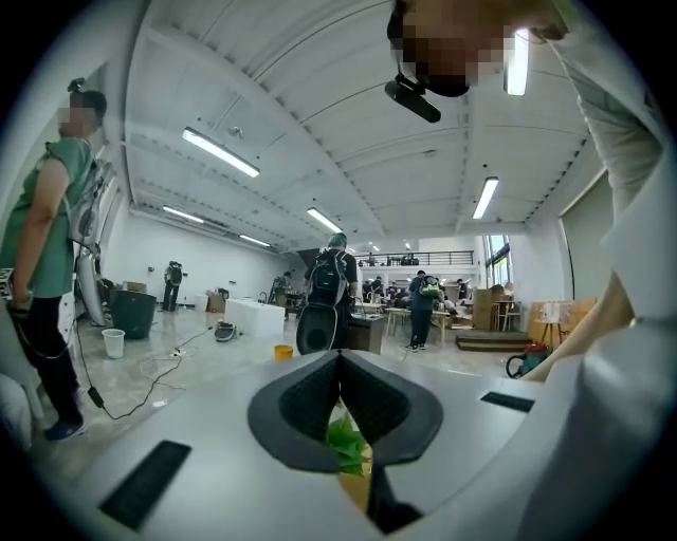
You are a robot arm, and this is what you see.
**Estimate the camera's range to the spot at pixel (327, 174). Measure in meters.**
2.2

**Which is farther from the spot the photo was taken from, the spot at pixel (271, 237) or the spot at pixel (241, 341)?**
spot at pixel (271, 237)

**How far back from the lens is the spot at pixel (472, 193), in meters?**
2.2

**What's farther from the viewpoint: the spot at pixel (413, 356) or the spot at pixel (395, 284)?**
spot at pixel (395, 284)

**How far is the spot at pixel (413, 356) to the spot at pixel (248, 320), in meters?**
3.2

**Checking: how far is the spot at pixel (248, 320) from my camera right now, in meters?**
2.9

